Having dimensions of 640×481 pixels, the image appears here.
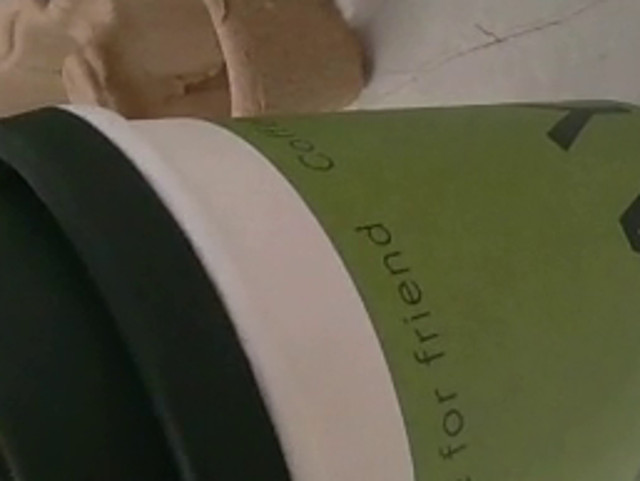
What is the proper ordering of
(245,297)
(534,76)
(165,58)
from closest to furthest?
(245,297)
(534,76)
(165,58)

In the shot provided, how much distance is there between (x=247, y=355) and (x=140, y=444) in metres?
0.013

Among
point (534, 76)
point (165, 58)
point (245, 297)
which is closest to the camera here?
point (245, 297)

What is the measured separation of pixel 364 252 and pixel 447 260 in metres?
0.011

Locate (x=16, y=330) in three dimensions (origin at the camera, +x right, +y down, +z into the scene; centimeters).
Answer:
(-3.0, 0.9, 9.8)

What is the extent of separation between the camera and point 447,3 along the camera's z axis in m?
0.221

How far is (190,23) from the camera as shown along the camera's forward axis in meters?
0.297

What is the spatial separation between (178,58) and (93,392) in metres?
0.213

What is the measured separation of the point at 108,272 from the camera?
0.096 m

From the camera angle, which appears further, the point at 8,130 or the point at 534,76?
the point at 534,76

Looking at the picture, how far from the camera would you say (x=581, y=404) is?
0.121m

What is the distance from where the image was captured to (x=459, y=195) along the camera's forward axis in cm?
12.1

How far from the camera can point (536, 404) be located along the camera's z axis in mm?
115

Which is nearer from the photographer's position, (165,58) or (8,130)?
(8,130)

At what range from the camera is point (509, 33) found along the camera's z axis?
0.679 ft

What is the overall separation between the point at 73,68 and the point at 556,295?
0.676ft

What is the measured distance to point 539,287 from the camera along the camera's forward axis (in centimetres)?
11.9

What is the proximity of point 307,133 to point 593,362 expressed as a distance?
0.046 m

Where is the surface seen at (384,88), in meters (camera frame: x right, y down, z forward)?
(0.016, -0.037, 0.246)

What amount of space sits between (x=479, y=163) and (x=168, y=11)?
0.612 feet

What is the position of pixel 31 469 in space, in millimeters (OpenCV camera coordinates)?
(-27, 21, 91)

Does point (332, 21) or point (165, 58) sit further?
point (165, 58)

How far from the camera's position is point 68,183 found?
0.101m
